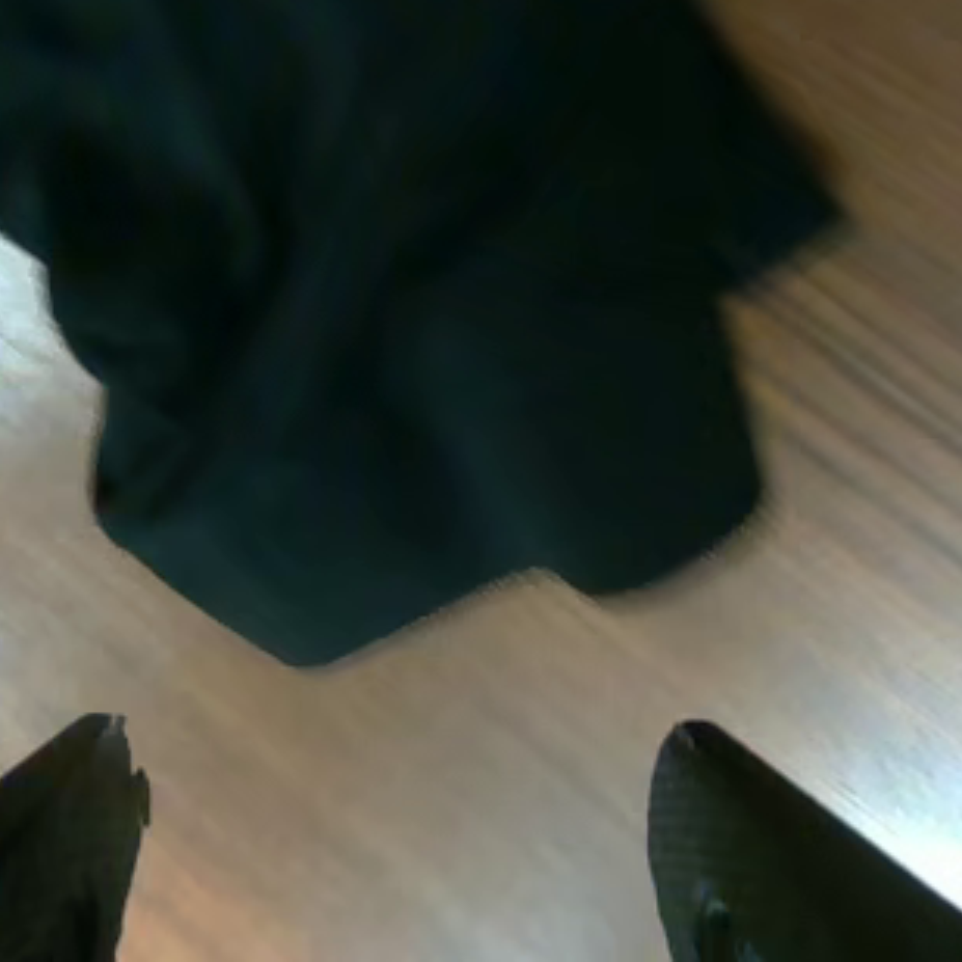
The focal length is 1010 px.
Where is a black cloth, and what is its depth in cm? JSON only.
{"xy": [322, 85], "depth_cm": 24.1}
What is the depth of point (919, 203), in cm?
20.9
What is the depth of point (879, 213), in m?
0.21
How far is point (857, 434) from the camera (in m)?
0.22
